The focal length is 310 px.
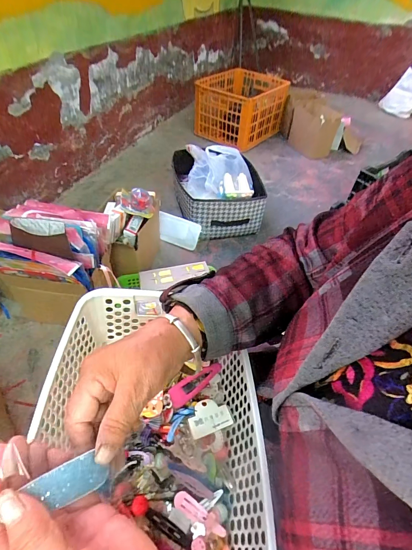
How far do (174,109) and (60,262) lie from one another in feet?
5.888

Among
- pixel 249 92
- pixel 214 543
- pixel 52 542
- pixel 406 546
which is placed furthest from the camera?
pixel 249 92

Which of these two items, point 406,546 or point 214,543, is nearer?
point 406,546

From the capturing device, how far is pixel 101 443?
22.4 cm

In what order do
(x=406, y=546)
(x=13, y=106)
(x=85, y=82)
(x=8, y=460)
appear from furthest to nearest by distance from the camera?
(x=85, y=82)
(x=13, y=106)
(x=8, y=460)
(x=406, y=546)

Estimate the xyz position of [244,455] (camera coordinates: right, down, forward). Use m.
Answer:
(0.039, 0.181, 0.309)

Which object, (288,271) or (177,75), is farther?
(177,75)

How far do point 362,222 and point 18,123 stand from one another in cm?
133.7

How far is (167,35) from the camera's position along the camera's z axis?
1.654 metres

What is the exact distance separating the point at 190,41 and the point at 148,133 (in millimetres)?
656

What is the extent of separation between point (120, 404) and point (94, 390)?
25 millimetres

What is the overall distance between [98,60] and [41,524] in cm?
173.5

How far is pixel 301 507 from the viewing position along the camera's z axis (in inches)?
7.48

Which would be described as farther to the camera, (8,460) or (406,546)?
(8,460)

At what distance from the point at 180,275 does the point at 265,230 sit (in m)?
0.550

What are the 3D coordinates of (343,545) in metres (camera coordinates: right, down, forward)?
(0.072, 0.142, 0.161)

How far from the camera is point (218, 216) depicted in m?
1.165

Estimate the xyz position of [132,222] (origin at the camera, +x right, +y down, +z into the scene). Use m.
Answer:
(-0.229, -0.164, 0.951)

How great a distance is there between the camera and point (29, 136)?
1.220m

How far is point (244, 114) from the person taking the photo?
1620 millimetres

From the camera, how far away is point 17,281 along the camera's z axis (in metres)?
0.795

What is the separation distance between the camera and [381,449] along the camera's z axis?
15.3 cm

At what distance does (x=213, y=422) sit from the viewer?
0.335 metres
